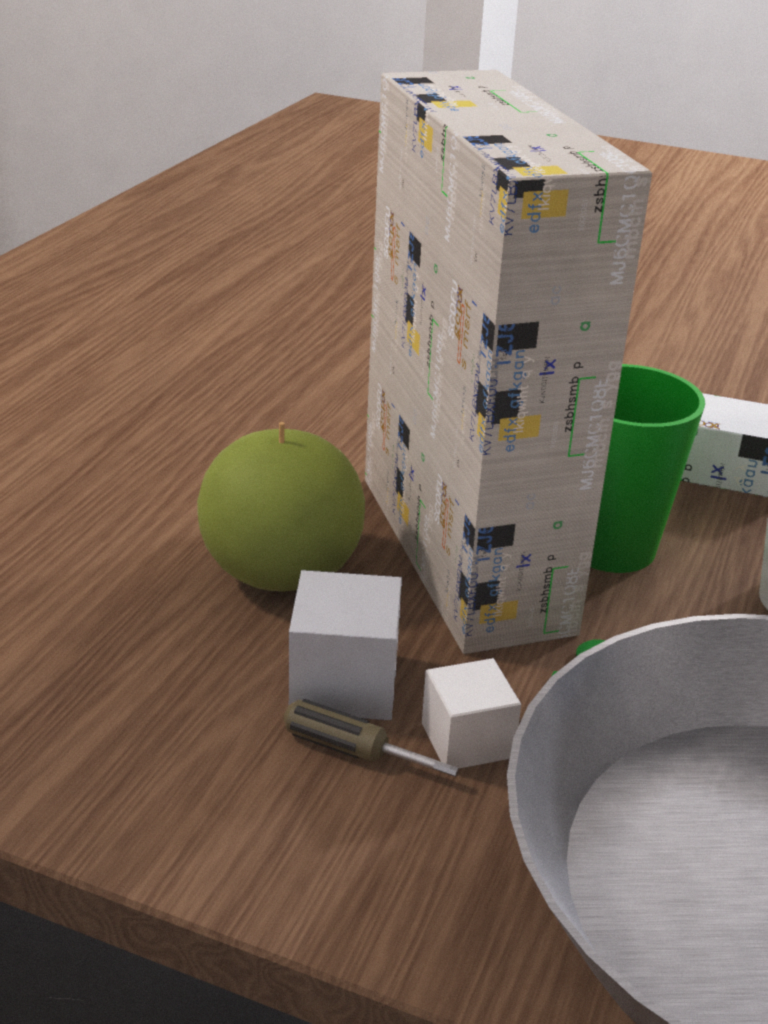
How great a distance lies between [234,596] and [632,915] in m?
0.26

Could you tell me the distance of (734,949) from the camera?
45.9 centimetres

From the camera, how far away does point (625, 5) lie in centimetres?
296.0

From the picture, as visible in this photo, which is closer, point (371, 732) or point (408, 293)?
point (371, 732)

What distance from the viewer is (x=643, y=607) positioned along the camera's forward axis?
64.1cm

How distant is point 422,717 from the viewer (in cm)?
55.7

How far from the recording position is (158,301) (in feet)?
3.09

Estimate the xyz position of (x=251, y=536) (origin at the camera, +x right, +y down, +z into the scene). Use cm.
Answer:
(-6.2, 1.1, 59.5)

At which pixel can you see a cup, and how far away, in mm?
[644, 465], 622 mm

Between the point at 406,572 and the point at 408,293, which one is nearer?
the point at 408,293

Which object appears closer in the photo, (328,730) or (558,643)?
(328,730)

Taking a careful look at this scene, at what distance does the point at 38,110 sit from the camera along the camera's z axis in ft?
9.07

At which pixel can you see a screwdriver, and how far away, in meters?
(349, 735), 0.532 meters

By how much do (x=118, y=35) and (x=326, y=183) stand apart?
1767mm

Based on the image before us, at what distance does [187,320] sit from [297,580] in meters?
0.36

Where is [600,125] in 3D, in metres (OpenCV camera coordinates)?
(0.529, -0.944, 3.102)

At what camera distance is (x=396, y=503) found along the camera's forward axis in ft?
2.22

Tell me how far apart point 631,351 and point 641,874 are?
49.2 centimetres

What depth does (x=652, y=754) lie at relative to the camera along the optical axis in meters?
0.54
